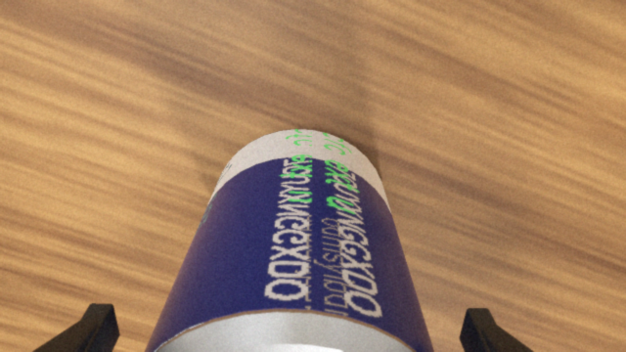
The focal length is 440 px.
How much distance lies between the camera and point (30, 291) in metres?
0.217

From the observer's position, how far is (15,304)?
8.69 inches

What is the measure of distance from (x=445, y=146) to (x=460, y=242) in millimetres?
50

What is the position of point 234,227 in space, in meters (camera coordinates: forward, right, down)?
(0.116, -0.021, 0.014)

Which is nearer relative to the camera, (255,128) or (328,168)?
(328,168)

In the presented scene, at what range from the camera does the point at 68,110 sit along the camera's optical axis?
176mm

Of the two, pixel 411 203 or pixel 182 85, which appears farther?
pixel 411 203

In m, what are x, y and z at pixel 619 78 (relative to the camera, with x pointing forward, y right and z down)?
(0.170, 0.119, -0.038)

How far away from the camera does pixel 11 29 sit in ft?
0.532

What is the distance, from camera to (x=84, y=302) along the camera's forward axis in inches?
8.66

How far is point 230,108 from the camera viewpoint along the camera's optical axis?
0.175m

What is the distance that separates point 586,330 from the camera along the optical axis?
0.228 meters

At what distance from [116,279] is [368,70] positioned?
0.508 ft

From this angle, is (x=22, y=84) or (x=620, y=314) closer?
(x=22, y=84)

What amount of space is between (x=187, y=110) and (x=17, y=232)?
0.340 ft

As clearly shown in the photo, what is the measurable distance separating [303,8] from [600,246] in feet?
0.568

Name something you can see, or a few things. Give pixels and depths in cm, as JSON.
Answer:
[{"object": "can", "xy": [294, 258], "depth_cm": 9.9}]

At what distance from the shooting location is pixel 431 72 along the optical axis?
0.169 m
